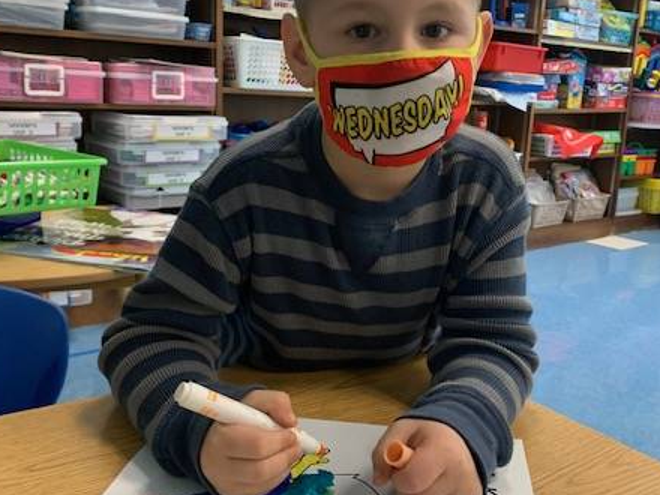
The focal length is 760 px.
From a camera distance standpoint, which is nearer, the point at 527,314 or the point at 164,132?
the point at 527,314

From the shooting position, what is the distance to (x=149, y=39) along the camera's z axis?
8.77 ft

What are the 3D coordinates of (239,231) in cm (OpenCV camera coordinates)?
(-9, -2, 80)

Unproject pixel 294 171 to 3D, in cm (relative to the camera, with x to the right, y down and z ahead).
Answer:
(-4, -8, 82)

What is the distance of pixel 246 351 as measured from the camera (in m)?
0.89

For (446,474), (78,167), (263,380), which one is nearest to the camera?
(446,474)

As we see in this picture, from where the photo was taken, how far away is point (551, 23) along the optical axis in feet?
13.1

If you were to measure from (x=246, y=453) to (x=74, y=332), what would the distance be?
215 centimetres

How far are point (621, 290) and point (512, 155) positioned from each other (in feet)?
9.03

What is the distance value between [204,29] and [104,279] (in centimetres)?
176

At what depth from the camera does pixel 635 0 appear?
4.50 m

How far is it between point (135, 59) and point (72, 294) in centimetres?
92

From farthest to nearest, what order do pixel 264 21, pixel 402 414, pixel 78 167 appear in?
pixel 264 21, pixel 78 167, pixel 402 414

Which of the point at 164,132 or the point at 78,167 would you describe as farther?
the point at 164,132

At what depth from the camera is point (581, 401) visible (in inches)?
86.2

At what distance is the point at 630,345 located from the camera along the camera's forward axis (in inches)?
105

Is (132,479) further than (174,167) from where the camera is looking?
No

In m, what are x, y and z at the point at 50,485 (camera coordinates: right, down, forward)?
(-0.22, 0.18, 0.60)

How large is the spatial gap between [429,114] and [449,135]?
0.14 feet

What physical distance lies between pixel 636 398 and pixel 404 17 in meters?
1.85

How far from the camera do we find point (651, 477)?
633 millimetres

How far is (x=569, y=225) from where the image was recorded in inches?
173

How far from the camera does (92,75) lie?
102 inches
